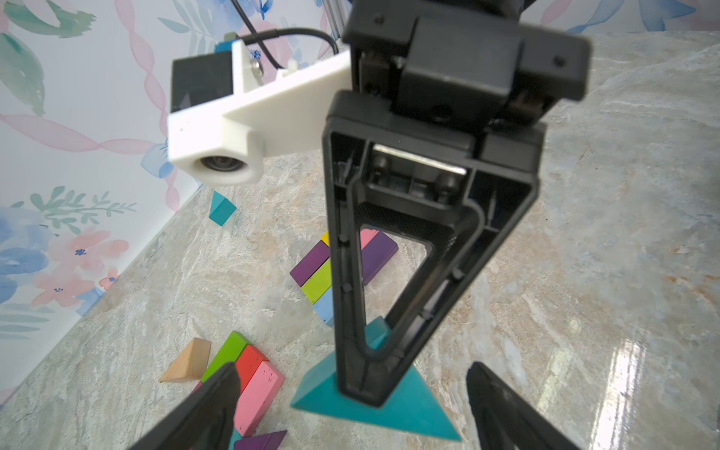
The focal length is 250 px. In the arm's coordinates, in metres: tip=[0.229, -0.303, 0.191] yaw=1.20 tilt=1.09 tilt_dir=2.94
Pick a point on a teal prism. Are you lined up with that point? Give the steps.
Teal prism: at (423, 415)
Going straight down, the gripper lands at: (354, 371)
Error right in the image: about 0.020 m
Error up in the image: about -0.014 m
Image right, in the arm's axes = (cos(yaw), sin(yaw)) = (cos(1.20), sin(1.20)) = (0.362, 0.932)
Image up, in the arm's axes = (-sin(yaw), cos(yaw)) = (-0.932, 0.362)
Move = error right * image right + error up * image up = 0.020 * (0.362, 0.932) + (-0.014) * (-0.932, 0.362) = (0.020, 0.014) m
Target = tip + move = (0.229, -0.303) + (0.020, 0.014) = (0.249, -0.289) m
Length of the move = sqrt(0.020^2 + 0.014^2) = 0.024 m
Lined up (within 0.02 m)? 0.024 >= 0.02, so no
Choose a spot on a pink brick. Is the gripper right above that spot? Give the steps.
Pink brick: at (257, 394)
Going straight down, the gripper lands at: (354, 371)
Error right in the image: about -0.164 m
Error up in the image: about 0.003 m
Image right, in the arm's axes = (cos(yaw), sin(yaw)) = (cos(1.20), sin(1.20)) = (0.362, 0.932)
Image up, in the arm's axes = (-sin(yaw), cos(yaw)) = (-0.932, 0.362)
Move = error right * image right + error up * image up = -0.164 * (0.362, 0.932) + 0.003 * (-0.932, 0.362) = (-0.062, -0.152) m
Target = tip + move = (0.229, -0.303) + (-0.062, -0.152) = (0.167, -0.455) m
Length of the move = sqrt((-0.062)^2 + (-0.152)^2) = 0.164 m
Lined up (within 0.02 m)? 0.164 >= 0.02, so no
